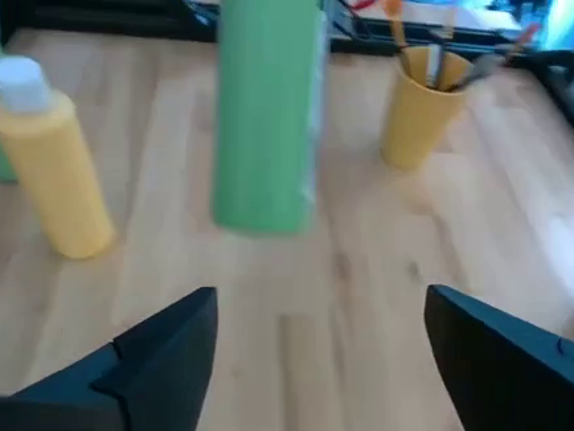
Input: Between the white cap at x=16, y=74 and the yellow bottle, which one has the shorter length in reality?
Output: The white cap
Input: With the gripper camera fixed, should the white cap at x=16, y=74 be shifted right or left to centre it horizontally?
Output: Right
Input: As the camera sees it, how much left or right, up or down, and forward or back does the white cap at x=16, y=74 need to travel to get to the yellow bottle at x=33, y=120? Round it.
Output: Right: 0 in, down: 1 in, forward: 0 in
